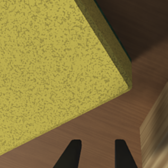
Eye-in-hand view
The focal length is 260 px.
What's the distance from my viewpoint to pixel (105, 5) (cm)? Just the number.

13.9

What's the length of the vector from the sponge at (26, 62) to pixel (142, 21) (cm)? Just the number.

6.6

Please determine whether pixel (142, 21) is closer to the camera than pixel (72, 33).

no

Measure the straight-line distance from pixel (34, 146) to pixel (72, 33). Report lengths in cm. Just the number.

10.5

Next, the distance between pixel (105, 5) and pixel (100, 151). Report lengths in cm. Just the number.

9.8

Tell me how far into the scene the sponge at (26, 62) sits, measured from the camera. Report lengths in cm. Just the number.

12.0

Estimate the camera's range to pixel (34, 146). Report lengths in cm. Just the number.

18.7

